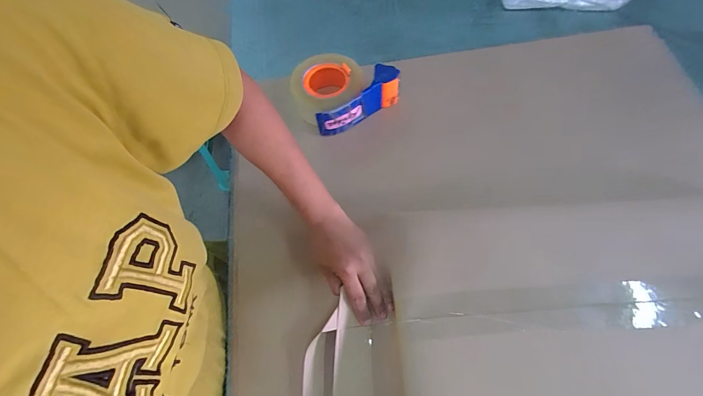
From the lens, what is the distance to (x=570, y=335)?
335mm

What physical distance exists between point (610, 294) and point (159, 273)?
45.8 centimetres

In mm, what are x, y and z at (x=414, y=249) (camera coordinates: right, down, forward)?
(79, 64, 386)

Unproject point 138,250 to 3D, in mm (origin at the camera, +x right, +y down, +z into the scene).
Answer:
(-141, 34, 204)

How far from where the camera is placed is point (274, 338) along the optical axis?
39.1 cm

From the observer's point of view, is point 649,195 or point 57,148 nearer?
point 57,148

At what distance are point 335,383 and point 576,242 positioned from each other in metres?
0.338

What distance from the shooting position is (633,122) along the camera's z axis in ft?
1.415

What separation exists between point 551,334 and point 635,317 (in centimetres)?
10.0

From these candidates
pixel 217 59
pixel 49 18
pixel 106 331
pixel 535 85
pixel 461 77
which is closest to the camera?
pixel 49 18

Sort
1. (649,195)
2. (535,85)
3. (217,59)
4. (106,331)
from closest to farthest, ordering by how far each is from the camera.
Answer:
(106,331)
(217,59)
(649,195)
(535,85)

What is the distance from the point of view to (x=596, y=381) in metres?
0.314

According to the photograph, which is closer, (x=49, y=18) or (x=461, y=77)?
(x=49, y=18)

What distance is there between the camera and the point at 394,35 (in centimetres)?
62.4

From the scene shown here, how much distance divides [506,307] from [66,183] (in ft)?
1.319

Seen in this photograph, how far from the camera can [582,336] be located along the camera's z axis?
0.334m

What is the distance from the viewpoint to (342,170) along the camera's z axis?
495 mm

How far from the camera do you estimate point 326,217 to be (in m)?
0.392

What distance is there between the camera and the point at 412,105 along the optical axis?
0.532m

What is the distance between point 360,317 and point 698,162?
496mm

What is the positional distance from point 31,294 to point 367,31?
0.648 metres

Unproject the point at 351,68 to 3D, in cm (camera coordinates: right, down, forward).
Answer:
(0.0, -21.2, 50.9)

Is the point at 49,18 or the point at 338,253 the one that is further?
the point at 338,253
